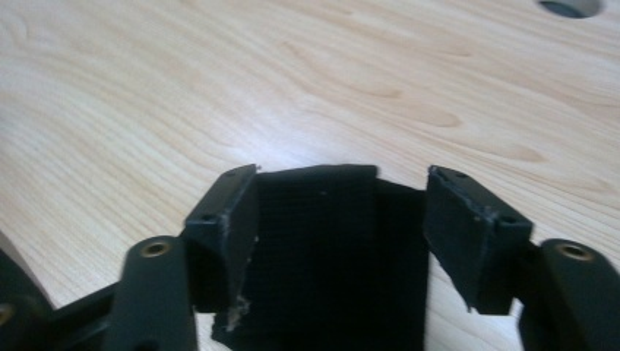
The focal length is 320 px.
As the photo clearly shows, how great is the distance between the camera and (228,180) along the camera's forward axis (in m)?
0.09

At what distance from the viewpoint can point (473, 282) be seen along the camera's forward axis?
7.5cm

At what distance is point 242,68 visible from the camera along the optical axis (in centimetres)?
23.5

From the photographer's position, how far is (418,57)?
0.23 metres

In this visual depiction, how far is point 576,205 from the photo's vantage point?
0.17 m

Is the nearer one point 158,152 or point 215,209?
point 215,209

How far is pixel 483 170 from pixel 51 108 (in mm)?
290

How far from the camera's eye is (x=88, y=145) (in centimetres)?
20.6

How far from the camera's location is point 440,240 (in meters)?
0.09

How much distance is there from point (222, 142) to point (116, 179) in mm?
67

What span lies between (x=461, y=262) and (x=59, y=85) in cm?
28.8

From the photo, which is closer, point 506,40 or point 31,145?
point 31,145

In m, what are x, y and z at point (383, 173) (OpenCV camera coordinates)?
(0.043, -0.001, 0.185)

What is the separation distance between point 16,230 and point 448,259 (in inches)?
8.78

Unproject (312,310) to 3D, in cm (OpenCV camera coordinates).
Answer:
(0.1, 5.6, 13.1)

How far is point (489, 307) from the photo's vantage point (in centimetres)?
7.5

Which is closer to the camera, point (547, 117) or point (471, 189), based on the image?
point (471, 189)
